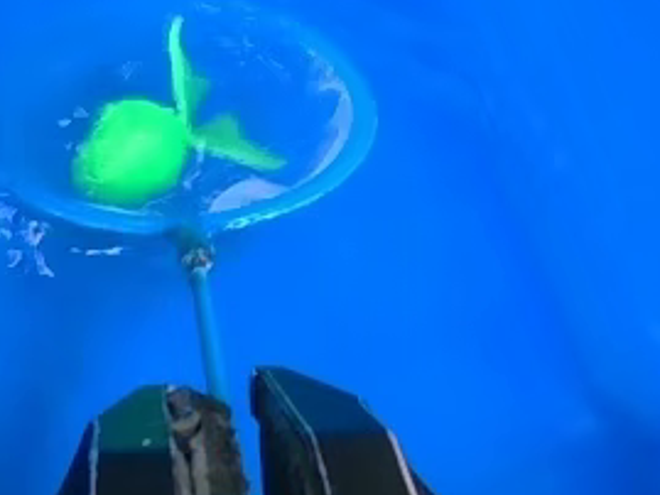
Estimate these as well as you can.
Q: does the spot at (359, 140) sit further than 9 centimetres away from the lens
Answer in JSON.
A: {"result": true}
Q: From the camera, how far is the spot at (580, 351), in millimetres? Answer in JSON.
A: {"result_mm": 206}
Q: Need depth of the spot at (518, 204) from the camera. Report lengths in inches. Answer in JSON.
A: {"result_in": 8.5}
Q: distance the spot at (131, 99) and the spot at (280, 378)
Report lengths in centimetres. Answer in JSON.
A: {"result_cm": 9.7}
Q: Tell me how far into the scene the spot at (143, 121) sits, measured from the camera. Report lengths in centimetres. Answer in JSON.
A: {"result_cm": 16.1}
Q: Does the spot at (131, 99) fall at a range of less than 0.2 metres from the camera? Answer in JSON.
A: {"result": true}
